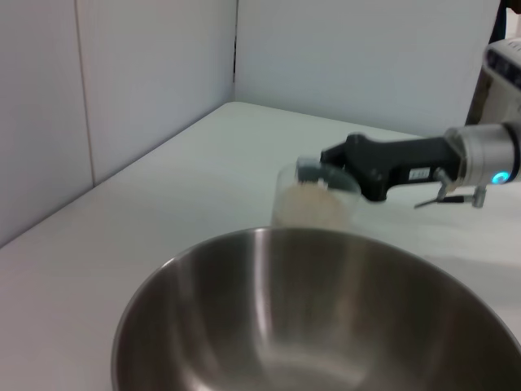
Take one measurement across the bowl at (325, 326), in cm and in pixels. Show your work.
Actual size ≈ 21.0 cm
Opposite edges: (126, 309), (490, 309)
Apparent size = 490 - 126 = 364 px
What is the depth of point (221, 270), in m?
0.339
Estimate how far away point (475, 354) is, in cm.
29.9
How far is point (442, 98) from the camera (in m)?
0.760
